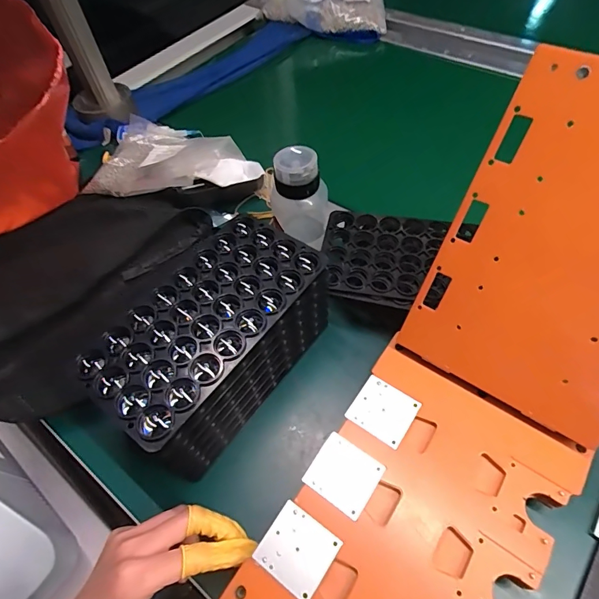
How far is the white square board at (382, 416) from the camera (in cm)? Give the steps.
Edges: (356, 395), (409, 428)
Real size ≈ 5.0 cm
Apparent size = √((409 - 356)² + (428 - 395)²) = 62 px
Focal length ≈ 410 px
Distance from the camera = focal length × real size / apparent size = 410 × 5.0 / 62 = 33.1 cm
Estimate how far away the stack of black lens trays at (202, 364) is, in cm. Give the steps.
Edges: (126, 433), (312, 248)
Real size ≈ 22.9 cm
Apparent size = √((312 - 126)² + (433 - 248)²) = 262 px
Distance from the camera = focal length × real size / apparent size = 410 × 22.9 / 262 = 35.8 cm
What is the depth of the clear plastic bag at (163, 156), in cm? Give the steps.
Edges: (82, 189), (264, 172)
Real size ≈ 24.6 cm
Apparent size = √((264 - 82)² + (189 - 172)²) = 183 px
Distance from the camera = focal length × real size / apparent size = 410 × 24.6 / 183 = 55.1 cm
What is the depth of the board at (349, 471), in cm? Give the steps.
Edges: (316, 455), (372, 494)
Real size ≈ 5.2 cm
Apparent size = √((372 - 316)² + (494 - 455)²) = 68 px
Distance from the camera = focal length × real size / apparent size = 410 × 5.2 / 68 = 31.4 cm
